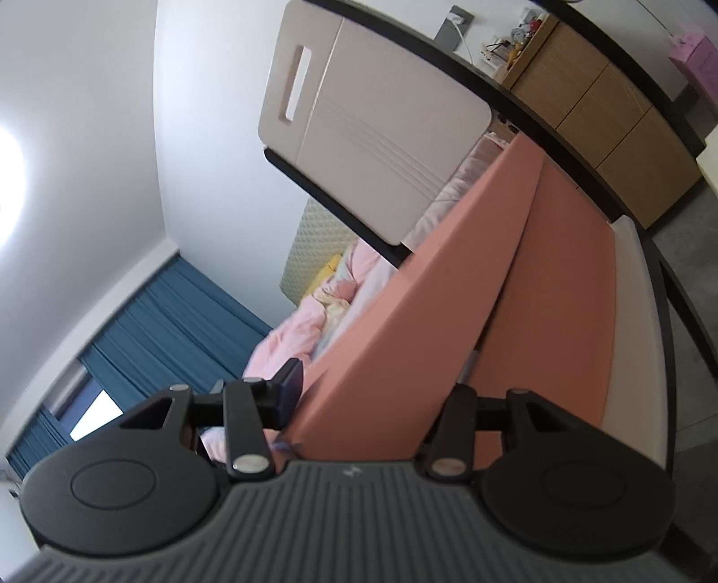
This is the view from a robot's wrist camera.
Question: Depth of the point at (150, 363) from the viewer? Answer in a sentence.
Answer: The camera is separated from the point at (150, 363) by 2.79 m.

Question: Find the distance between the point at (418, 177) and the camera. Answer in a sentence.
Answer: The point at (418, 177) sits 0.45 m from the camera.

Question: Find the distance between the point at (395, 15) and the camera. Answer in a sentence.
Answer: The point at (395, 15) sits 0.95 m from the camera.

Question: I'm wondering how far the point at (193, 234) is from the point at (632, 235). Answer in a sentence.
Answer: The distance of the point at (632, 235) from the point at (193, 234) is about 3.18 m.

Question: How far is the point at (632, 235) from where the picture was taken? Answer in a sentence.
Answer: Relative to the camera, the point at (632, 235) sits at a depth of 0.25 m.

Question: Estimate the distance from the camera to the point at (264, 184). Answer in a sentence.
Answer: The distance from the camera to the point at (264, 184) is 1.94 m.

